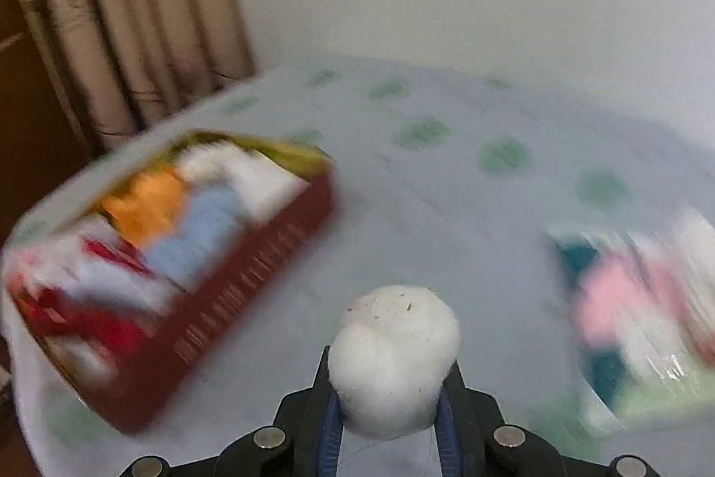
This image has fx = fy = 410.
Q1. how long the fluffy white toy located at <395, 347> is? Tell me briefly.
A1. 4.3 cm or so.

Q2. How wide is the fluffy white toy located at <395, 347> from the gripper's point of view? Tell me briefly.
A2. My estimate is 3.1 cm.

